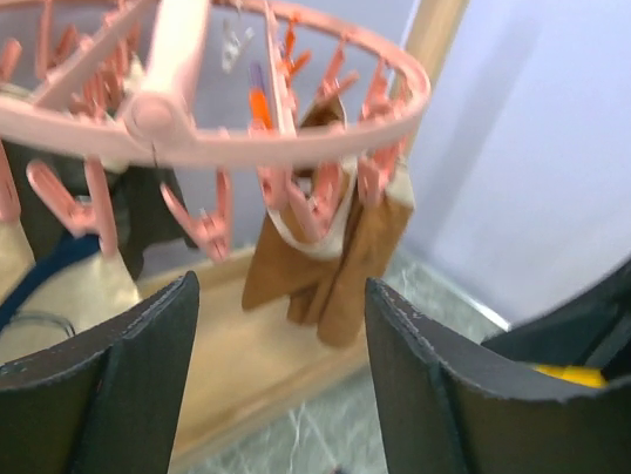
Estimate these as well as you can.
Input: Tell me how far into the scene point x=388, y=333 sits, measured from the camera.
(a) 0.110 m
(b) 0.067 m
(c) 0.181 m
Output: (a) 0.110 m
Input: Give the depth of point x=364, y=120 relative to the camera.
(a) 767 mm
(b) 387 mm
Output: (b) 387 mm
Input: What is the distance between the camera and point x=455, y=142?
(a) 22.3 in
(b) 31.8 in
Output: (b) 31.8 in
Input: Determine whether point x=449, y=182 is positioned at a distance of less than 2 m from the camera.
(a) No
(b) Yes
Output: (b) Yes
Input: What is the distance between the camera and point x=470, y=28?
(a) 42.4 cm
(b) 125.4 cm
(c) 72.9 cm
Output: (c) 72.9 cm
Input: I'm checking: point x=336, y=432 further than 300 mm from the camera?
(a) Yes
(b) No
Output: (a) Yes
